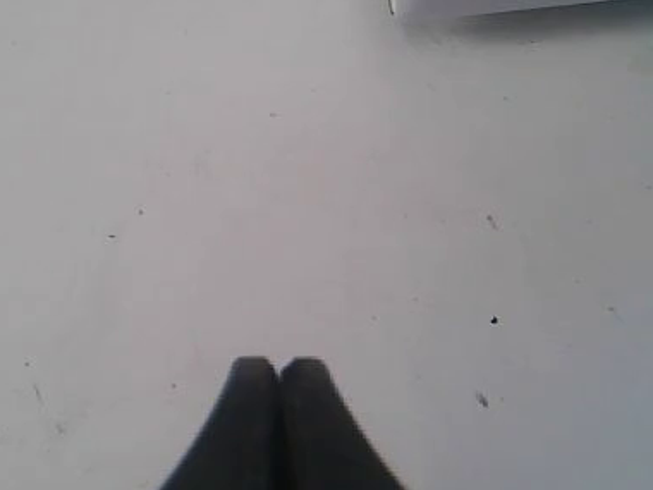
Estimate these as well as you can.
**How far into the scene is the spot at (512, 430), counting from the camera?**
Roughly 27.4 cm from the viewpoint.

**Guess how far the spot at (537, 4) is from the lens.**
41.6 cm or so.

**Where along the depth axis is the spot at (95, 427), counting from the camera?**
About 27.4 cm.

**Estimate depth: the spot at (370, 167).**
Its depth is about 36.6 cm.

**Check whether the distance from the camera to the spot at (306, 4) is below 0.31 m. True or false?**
False.

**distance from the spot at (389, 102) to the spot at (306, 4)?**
Approximately 9.4 cm.

